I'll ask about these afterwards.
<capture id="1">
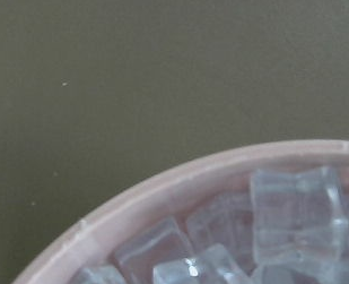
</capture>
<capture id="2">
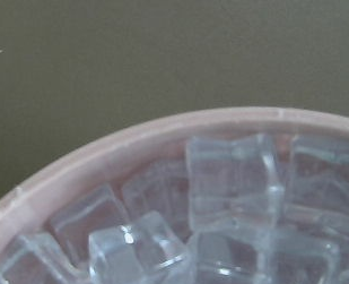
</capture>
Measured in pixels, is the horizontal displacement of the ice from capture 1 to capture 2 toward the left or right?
left

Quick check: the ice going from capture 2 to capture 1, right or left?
right

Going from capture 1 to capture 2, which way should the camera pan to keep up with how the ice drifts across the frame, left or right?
left

